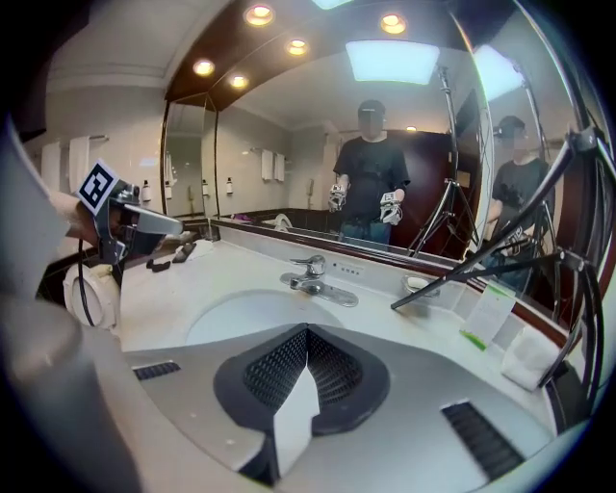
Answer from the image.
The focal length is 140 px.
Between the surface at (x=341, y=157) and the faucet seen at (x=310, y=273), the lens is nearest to the faucet seen at (x=310, y=273).
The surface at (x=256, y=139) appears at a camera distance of 1414 millimetres.
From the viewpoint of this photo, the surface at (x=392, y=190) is 887 millimetres away.
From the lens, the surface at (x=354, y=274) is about 466 millimetres away.
